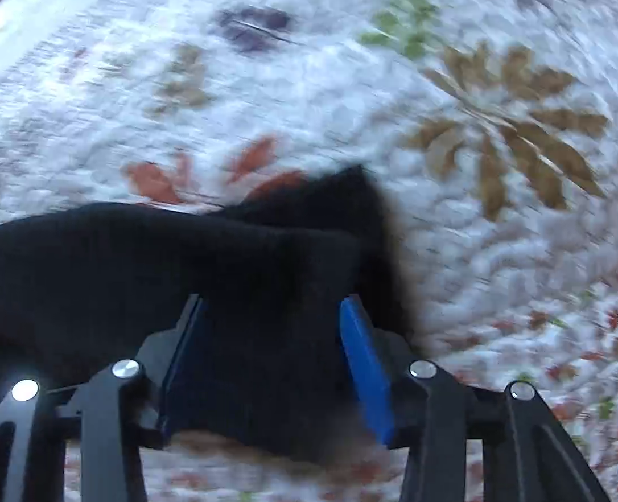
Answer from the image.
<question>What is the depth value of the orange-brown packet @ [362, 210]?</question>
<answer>Not in this picture</answer>
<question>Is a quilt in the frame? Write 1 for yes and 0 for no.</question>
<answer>1</answer>
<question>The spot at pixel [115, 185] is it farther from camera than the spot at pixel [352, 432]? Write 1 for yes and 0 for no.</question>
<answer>1</answer>
